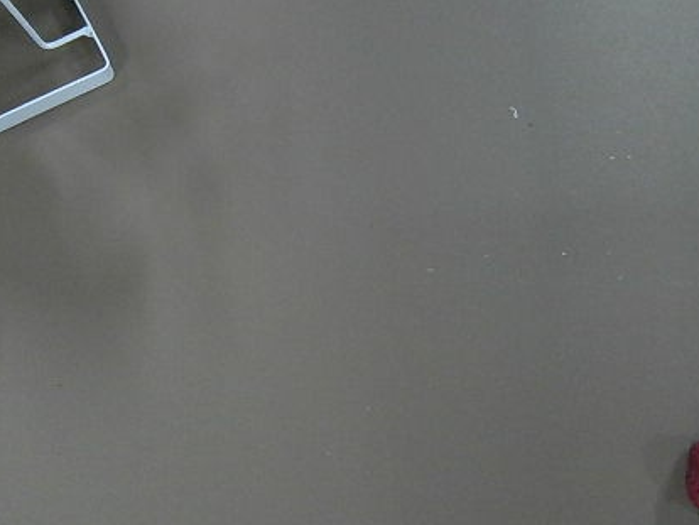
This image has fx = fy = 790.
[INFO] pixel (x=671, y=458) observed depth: 0.415 m
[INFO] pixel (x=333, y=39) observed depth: 0.447 m
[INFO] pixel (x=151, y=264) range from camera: 0.409 m
